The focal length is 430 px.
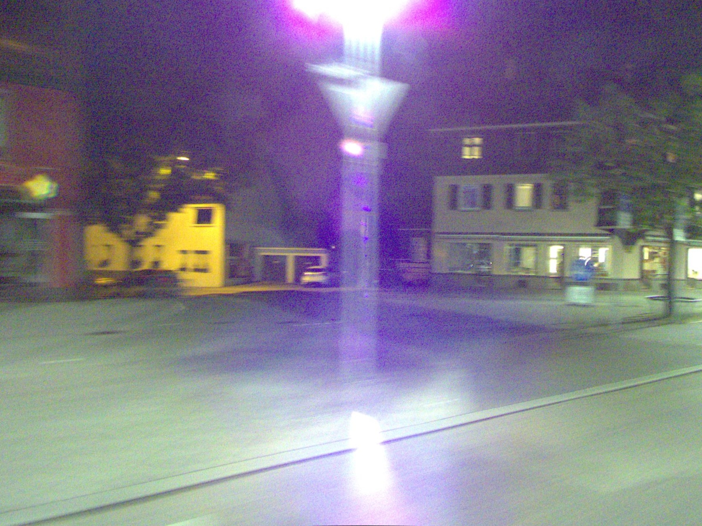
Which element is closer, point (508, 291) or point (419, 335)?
point (419, 335)

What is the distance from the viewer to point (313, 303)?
14822mm

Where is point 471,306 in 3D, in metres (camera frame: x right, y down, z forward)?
(4.12, 1.42, 14.56)

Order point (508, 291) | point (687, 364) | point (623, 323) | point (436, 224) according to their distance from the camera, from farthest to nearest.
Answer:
point (436, 224), point (508, 291), point (623, 323), point (687, 364)

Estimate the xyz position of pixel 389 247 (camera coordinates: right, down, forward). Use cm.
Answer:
(327, -120, 3595)

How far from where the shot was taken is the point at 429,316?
11812mm

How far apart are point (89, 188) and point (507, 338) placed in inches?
881

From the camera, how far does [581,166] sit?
13.0 meters

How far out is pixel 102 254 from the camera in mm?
34237

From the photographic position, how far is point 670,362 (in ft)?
21.4

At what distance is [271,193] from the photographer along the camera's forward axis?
38.8m

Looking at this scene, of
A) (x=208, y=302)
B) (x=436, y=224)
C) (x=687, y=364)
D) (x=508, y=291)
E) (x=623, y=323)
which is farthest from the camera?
(x=436, y=224)

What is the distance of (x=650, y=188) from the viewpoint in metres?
11.4

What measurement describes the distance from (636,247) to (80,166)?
1126 inches

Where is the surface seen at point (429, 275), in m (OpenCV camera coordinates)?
(4.96, 0.72, 26.99)

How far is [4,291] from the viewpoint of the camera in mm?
13240

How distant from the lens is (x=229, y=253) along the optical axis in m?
32.0

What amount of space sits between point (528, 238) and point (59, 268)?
75.1 ft

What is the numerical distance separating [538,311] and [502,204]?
1395 centimetres

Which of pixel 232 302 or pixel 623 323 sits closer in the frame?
pixel 623 323

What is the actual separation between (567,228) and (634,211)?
13.8 meters

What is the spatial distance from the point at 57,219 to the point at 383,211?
27058mm

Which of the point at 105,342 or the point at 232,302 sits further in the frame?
the point at 232,302
